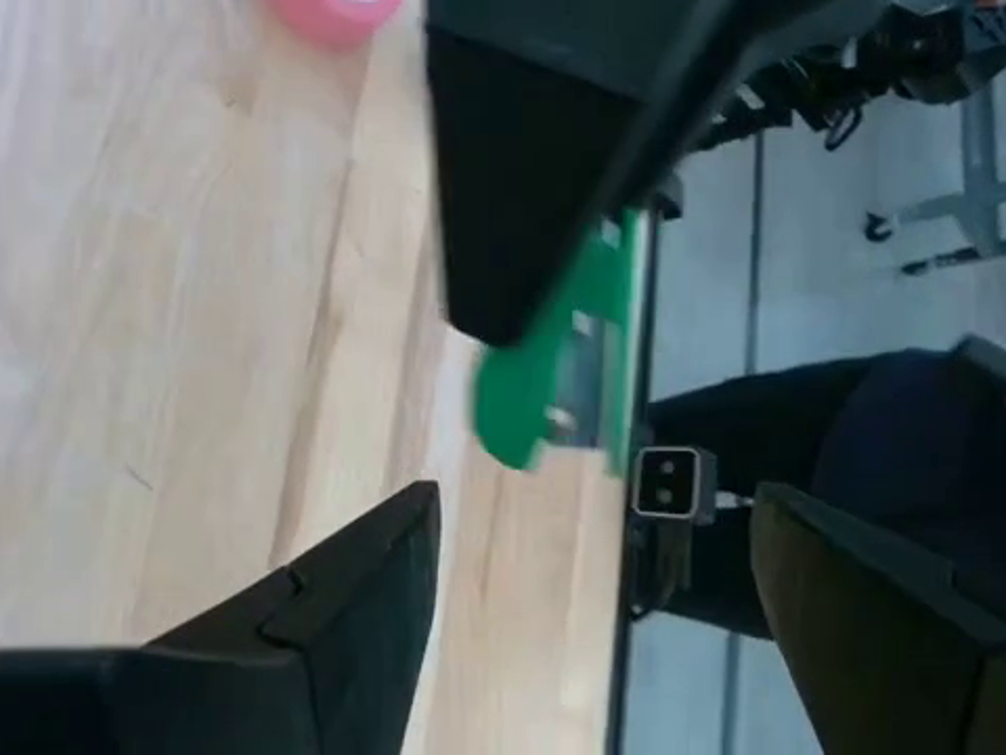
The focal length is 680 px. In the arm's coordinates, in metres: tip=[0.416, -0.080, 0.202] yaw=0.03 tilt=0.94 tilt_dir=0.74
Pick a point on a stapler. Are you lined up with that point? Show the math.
Stapler: at (554, 378)
Where the gripper would land if it went straight down: (159, 515)
Error right in the picture ≈ -0.018 m (as if seen from straight overhead; perspective puts the point's pixel right of the landing spot)
Error up in the picture ≈ 0.017 m
Picture right, in the arm's axes = (cos(yaw), sin(yaw)) = (cos(0.03), sin(0.03)) = (1.000, 0.030)
Picture up, in the arm's axes = (-sin(yaw), cos(yaw)) = (-0.030, 1.000)
Move = error right × picture right + error up × picture up = -0.018 × (1.000, 0.030) + 0.017 × (-0.030, 1.000) = (-0.019, 0.016) m
New position = tip + move = (0.416, -0.080) + (-0.019, 0.016) = (0.397, -0.064) m
Length of the move = √((-0.019)² + 0.016²) = 0.025 m
Lined up (within 0.02 m)? 0.025 ≥ 0.02, so no
